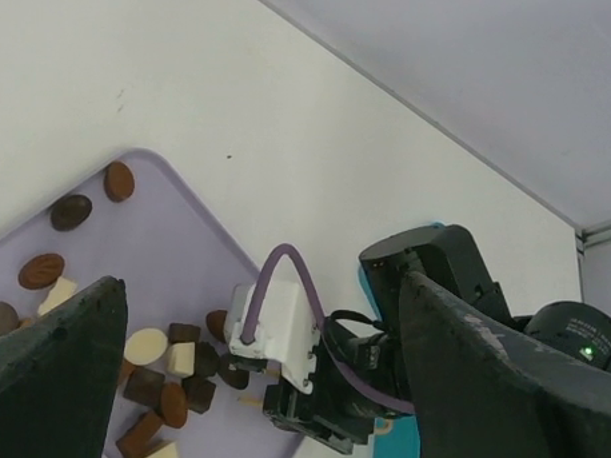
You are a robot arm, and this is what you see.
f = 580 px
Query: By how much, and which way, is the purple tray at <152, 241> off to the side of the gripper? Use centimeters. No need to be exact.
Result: left: 10 centimeters
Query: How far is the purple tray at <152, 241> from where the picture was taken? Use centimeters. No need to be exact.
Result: 52 centimeters
